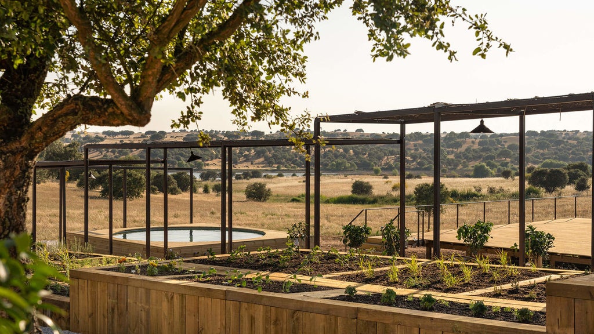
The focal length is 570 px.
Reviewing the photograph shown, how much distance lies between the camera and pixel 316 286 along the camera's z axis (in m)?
4.99

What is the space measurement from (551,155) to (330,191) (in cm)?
2306

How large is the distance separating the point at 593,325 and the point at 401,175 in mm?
6194

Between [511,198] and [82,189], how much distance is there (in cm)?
2504

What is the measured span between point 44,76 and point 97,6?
32.0 inches

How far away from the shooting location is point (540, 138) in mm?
53500

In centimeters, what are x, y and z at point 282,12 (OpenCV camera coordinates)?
(-12, -135, 503)

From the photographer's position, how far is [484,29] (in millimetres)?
4676

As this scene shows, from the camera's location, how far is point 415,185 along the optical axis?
129 feet

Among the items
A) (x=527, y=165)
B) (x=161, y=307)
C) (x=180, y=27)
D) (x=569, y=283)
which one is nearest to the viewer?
(x=569, y=283)

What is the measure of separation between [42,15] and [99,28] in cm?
45

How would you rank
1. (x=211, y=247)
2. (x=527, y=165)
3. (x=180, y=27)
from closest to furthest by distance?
(x=180, y=27)
(x=211, y=247)
(x=527, y=165)

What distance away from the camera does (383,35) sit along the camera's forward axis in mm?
5023

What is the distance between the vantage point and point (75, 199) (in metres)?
31.7

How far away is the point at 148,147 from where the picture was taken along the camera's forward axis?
9.14m

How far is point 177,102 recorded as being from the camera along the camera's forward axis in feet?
17.8

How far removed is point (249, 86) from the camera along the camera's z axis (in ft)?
16.7

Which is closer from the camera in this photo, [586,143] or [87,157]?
[87,157]

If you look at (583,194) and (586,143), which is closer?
(583,194)

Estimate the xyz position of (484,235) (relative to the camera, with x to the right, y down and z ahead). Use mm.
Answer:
(2593, 942, 7934)

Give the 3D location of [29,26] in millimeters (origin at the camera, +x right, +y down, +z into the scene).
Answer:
(-2268, -1194, 4875)

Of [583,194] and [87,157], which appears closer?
[87,157]

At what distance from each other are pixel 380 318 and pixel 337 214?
24575 mm
